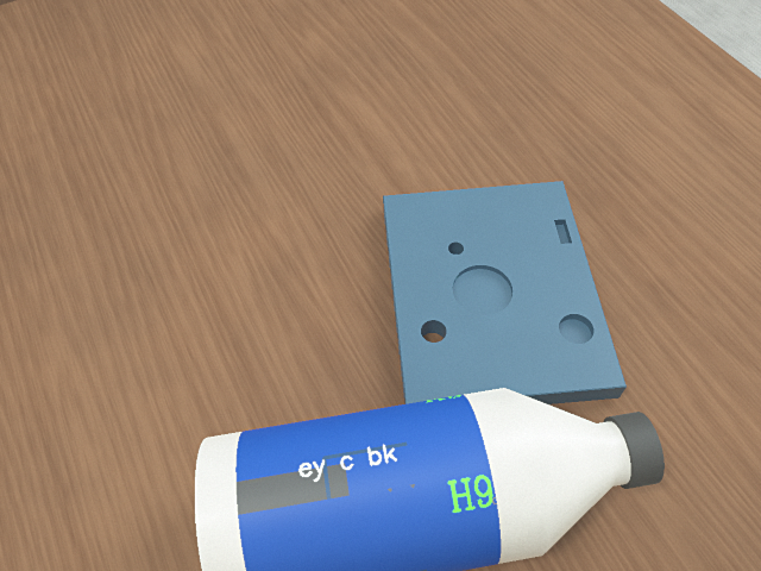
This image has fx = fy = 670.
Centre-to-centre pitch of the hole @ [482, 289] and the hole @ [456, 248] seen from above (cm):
3.0 centimeters
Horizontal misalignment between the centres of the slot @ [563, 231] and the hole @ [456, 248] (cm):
6.1 centimeters
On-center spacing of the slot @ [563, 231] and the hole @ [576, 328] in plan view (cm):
6.2 centimeters
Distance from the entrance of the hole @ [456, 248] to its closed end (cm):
1.1 centimeters
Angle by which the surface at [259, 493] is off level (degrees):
3°
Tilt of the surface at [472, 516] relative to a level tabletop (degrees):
39°
